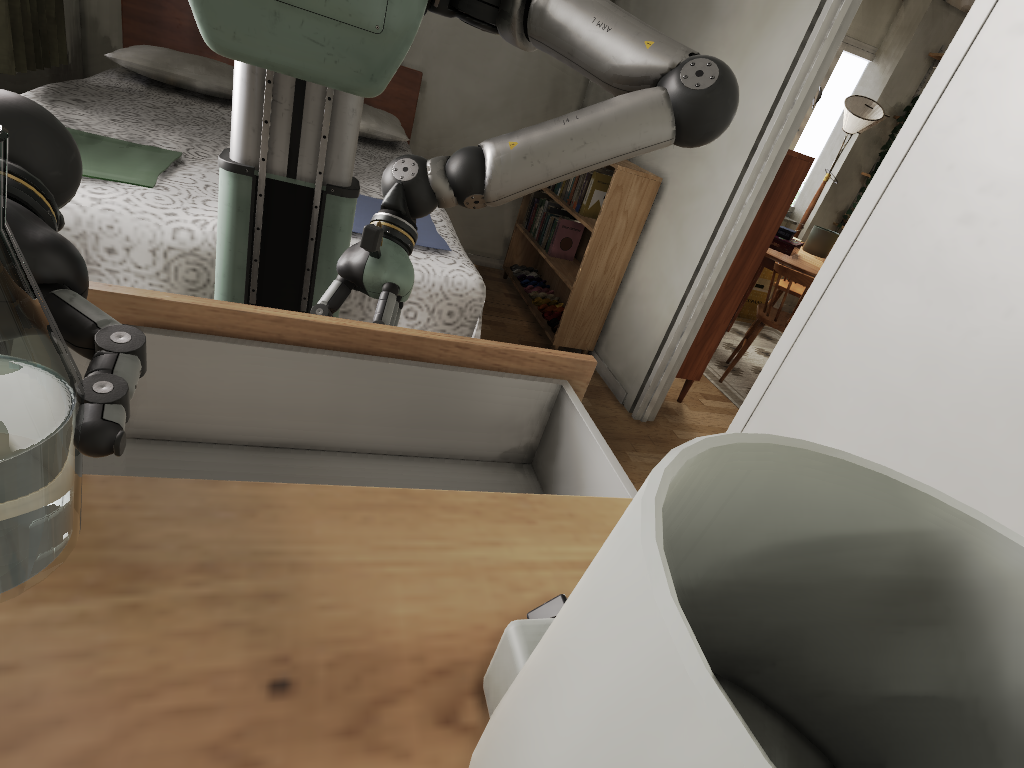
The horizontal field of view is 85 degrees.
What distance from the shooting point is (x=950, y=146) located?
424 mm

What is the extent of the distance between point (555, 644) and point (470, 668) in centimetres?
14.3

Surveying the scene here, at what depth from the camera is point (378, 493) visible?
13.81 inches

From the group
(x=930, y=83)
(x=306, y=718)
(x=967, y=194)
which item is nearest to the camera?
(x=306, y=718)

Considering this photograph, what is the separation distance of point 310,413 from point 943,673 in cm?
56.4

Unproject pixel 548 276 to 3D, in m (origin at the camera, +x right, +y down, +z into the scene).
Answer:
(0.237, -0.698, 3.649)

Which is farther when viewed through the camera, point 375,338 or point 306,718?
point 375,338

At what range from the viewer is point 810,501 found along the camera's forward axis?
19.1 centimetres

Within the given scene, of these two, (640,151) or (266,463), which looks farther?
(640,151)

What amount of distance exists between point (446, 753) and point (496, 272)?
148.38 inches

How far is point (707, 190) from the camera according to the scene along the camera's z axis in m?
2.303

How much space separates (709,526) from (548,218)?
3.213 meters

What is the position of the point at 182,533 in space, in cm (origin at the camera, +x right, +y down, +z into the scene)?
(-16.8, 7.6, 28.6)

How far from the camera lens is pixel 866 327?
47.0 centimetres

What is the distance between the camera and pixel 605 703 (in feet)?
0.362

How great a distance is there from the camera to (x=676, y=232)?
2.465m

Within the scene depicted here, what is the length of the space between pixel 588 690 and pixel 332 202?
1.031 meters

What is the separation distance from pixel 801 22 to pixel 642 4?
1.306m

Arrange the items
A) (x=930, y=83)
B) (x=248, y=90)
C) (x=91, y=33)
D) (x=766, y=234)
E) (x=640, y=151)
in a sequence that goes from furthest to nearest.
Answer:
(x=91, y=33)
(x=766, y=234)
(x=248, y=90)
(x=640, y=151)
(x=930, y=83)

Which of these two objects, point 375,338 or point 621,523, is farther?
point 375,338

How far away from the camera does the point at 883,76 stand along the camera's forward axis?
14.639 ft

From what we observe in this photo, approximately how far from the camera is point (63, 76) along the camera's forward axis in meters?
2.617

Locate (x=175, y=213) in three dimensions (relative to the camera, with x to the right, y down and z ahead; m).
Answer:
(-0.799, -0.405, 1.334)
